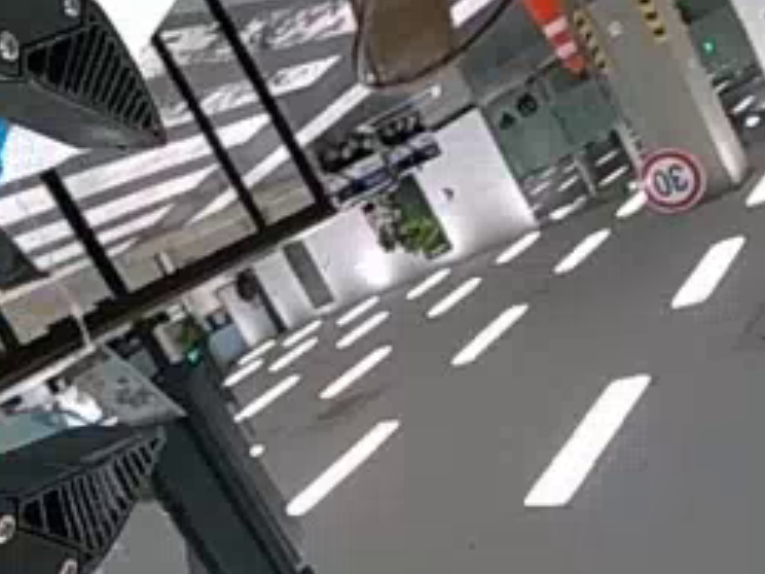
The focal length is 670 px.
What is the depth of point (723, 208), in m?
6.74
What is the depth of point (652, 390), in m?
3.98
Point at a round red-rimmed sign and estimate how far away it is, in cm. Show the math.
Location: (674, 168)
Opposite edges: (674, 149), (674, 211)
Size in pixels = 211 - 149 = 62 px
Actual size ≈ 43.8 cm
Distance = focal length · actual size / size in pixels = 670 · 43.8 / 62 = 473.3 cm
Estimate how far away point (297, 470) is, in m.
5.72
